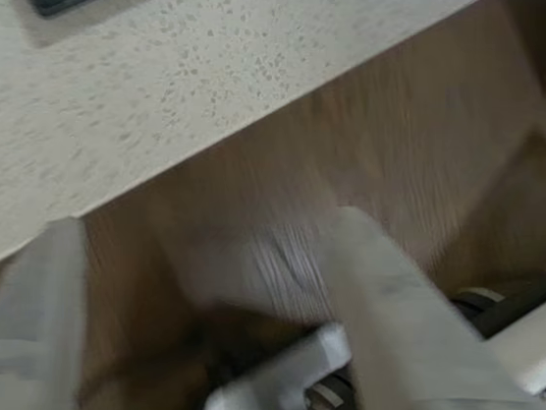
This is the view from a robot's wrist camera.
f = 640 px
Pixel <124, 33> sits 0.32 m from the camera.
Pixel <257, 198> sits 1.26 m from the camera.
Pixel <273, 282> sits 1.31 m from the camera.
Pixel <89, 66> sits 0.31 m from the camera.
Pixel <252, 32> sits 0.35 m from the camera.
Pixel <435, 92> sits 1.44 m from the camera.
